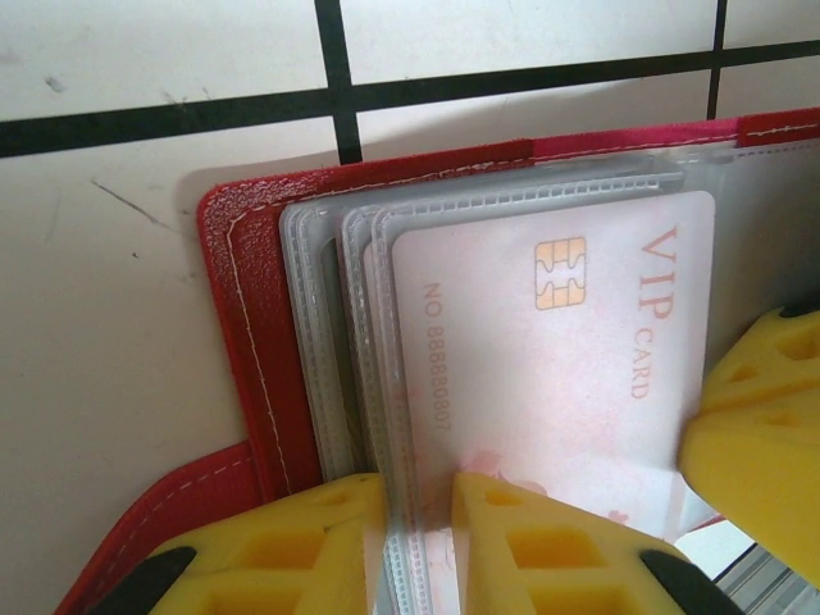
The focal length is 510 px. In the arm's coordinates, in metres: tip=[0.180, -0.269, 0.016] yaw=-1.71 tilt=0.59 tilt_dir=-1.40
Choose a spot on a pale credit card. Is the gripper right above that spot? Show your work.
Pale credit card: at (554, 326)
Going straight down, the gripper lands at: (415, 495)
Offset right in the image: about 0.026 m
Offset up in the image: about 0.031 m
Image right, in the arm's axes = (cos(yaw), sin(yaw)) = (cos(-1.71), sin(-1.71)) = (-0.139, -0.990)
Image up, in the arm's axes = (-sin(yaw), cos(yaw)) = (0.990, -0.139)
Move = offset right * image right + offset up * image up = 0.026 * (-0.139, -0.990) + 0.031 * (0.990, -0.139) = (0.027, -0.030) m
Target = tip + move = (0.180, -0.269) + (0.027, -0.030) = (0.207, -0.299) m
Distance to move = sqrt(0.027^2 + (-0.030)^2) = 0.040 m
Lined up (within 0.02 m)? 0.040 >= 0.02, so no
